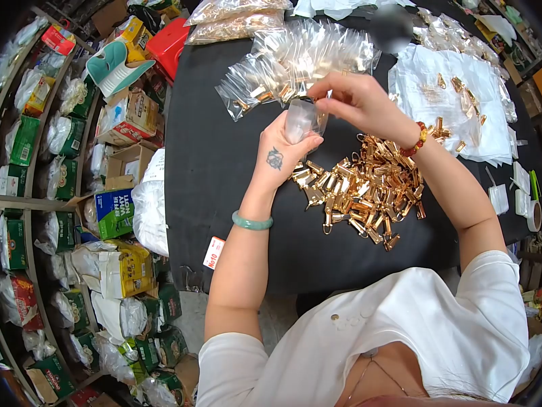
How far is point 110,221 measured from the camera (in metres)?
0.744

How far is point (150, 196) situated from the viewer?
38.7 centimetres

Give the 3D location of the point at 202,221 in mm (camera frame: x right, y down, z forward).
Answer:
(-120, 31, 349)

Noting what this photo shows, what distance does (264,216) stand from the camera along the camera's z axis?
11.54 inches

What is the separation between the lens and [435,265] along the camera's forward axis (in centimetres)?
28.8

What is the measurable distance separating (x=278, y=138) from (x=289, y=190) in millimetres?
97

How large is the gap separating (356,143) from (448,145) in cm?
20.7

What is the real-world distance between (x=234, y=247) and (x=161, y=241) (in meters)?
0.237

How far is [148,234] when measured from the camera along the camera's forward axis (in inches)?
16.08

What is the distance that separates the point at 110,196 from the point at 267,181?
855mm

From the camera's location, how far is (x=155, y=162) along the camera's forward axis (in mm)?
427

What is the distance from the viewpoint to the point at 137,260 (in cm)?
78.9

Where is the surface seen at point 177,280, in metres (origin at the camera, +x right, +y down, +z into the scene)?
(-0.181, 0.146, 0.351)

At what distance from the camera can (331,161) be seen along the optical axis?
332 mm

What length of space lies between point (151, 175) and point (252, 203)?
0.284 metres

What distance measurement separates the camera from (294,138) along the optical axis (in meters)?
0.272

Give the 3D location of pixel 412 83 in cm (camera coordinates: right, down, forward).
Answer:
(28.2, -24.6, 29.6)

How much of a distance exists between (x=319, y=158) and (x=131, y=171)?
4.258ft
